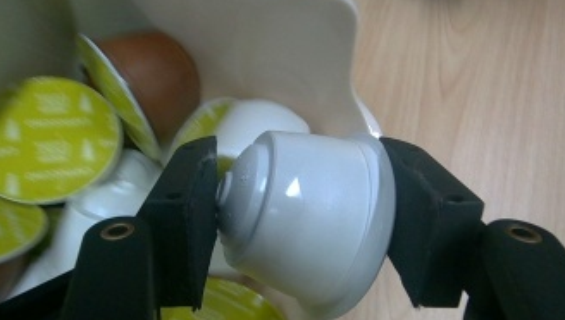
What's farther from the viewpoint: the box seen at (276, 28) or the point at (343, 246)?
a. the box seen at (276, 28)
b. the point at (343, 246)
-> a. the box seen at (276, 28)
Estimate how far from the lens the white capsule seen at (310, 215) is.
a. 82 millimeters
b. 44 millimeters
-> a. 82 millimeters
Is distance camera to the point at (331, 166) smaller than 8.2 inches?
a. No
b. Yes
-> b. Yes
